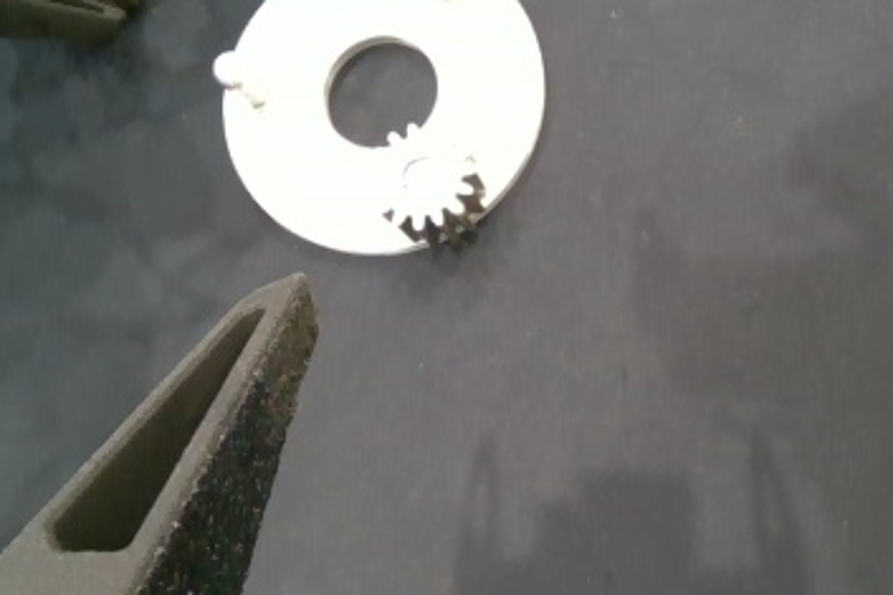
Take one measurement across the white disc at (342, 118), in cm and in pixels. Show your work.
Physical span ≈ 13.6 cm
Endpoints: (242, 174), (525, 17)
Span in pixels = √((525 - 242)² + (174 - 17)²) = 324 px
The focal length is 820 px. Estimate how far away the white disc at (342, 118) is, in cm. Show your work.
Distance = focal length × physical span / span in pixels = 820 × 13.6 / 324 = 34.4 cm
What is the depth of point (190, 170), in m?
0.358
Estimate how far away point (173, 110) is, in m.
0.363
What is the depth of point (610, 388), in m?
0.324
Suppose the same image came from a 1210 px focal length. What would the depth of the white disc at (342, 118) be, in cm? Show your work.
Distance = focal length × physical span / span in pixels = 1210 × 13.6 / 324 = 50.8 cm
